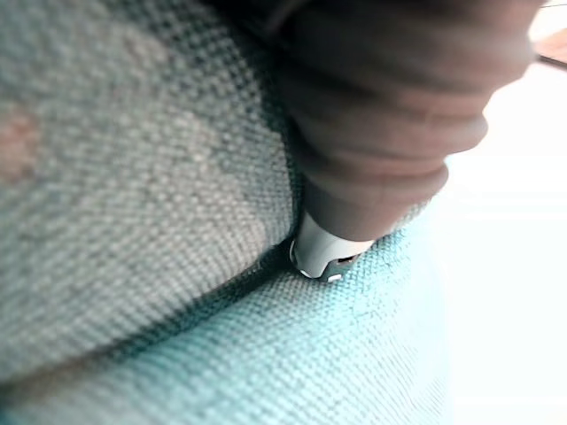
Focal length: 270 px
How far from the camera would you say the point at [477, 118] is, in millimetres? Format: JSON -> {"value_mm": 60}
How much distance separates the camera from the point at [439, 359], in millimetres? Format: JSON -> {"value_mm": 102}
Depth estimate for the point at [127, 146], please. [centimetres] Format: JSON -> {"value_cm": 6.1}
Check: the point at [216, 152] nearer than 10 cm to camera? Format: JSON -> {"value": true}
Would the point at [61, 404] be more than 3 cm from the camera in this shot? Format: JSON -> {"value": true}
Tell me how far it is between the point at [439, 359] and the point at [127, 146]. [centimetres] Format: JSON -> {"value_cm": 12.3}
